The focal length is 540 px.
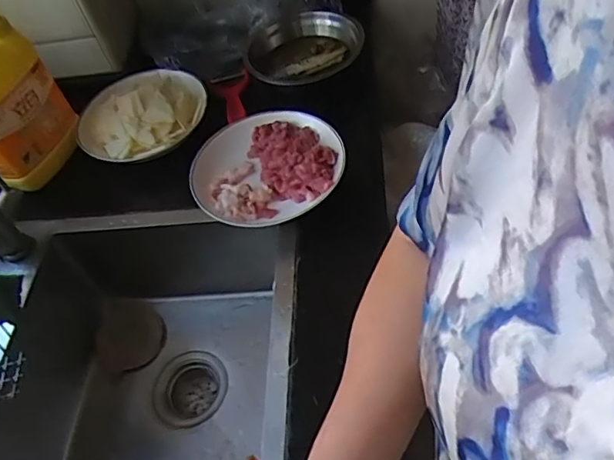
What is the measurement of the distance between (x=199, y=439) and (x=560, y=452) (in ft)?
1.833

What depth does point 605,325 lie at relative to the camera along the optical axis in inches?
9.04

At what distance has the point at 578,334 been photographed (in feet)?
0.779

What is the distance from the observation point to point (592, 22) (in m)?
0.213

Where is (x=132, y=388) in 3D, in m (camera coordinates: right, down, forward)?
(-0.244, 0.223, 0.747)

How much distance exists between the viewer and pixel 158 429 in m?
0.715

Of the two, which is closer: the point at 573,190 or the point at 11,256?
the point at 573,190

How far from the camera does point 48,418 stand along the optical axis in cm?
74.2

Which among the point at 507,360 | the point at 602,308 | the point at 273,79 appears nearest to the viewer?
the point at 602,308

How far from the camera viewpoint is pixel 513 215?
0.265 metres

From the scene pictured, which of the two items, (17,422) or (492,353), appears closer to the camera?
(492,353)

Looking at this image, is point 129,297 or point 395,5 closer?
point 129,297

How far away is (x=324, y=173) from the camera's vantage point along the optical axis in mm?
663

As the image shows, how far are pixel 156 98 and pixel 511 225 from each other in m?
0.636

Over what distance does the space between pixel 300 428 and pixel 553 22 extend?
0.406 m

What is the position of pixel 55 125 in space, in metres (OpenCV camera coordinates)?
(-0.374, -0.156, 0.790)

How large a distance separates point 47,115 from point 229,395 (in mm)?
480

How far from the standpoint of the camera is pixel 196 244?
736 mm

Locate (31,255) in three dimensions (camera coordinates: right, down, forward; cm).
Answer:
(-38.1, 3.5, 73.6)

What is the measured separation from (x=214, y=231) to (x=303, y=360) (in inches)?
9.47

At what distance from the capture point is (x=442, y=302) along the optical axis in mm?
304

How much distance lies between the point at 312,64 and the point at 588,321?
0.696 m

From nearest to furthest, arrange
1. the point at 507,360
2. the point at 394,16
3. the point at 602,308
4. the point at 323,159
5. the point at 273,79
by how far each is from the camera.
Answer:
the point at 602,308
the point at 507,360
the point at 323,159
the point at 273,79
the point at 394,16
